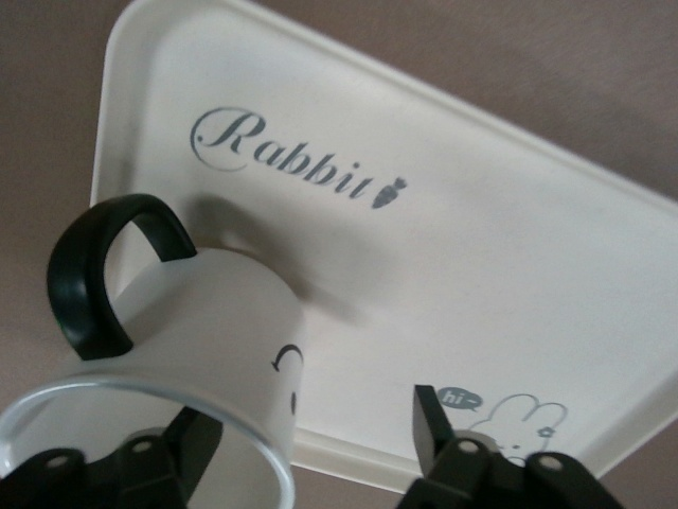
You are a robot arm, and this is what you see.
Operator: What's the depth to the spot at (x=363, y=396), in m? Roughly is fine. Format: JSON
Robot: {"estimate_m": 0.23}
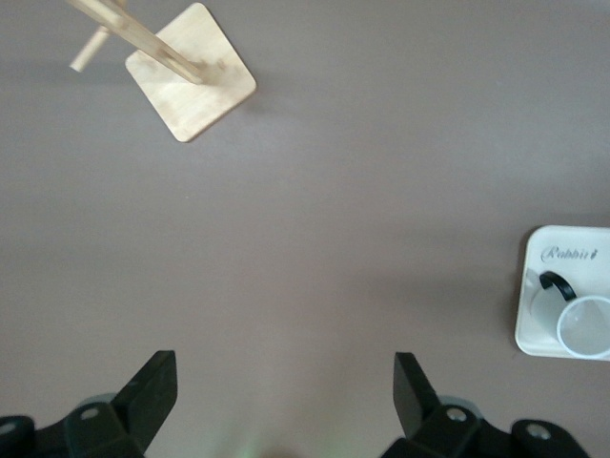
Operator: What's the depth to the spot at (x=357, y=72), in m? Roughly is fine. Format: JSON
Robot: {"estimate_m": 0.58}
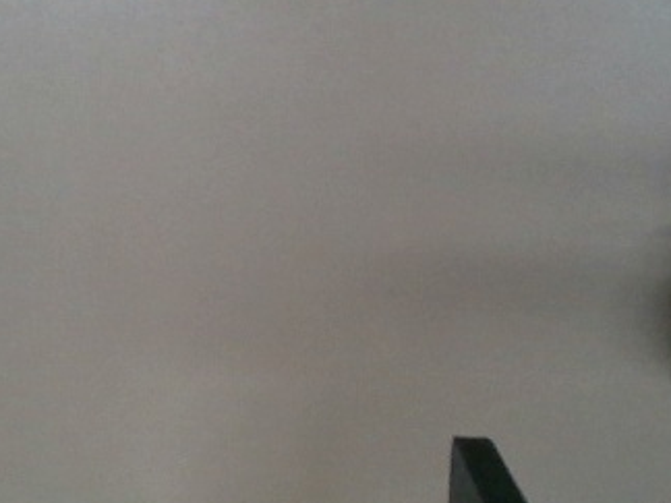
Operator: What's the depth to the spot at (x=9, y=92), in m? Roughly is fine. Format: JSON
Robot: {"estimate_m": 0.60}
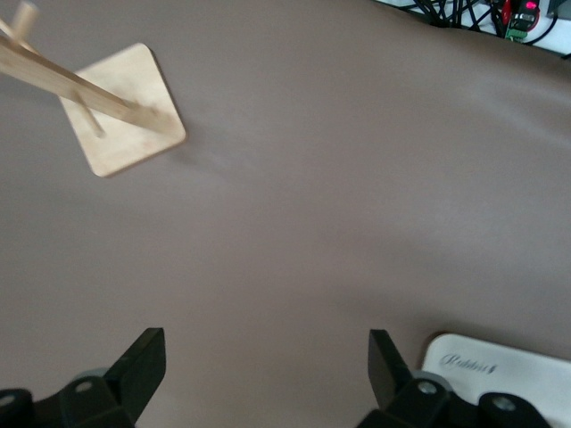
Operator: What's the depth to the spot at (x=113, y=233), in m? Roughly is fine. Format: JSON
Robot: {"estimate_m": 0.56}
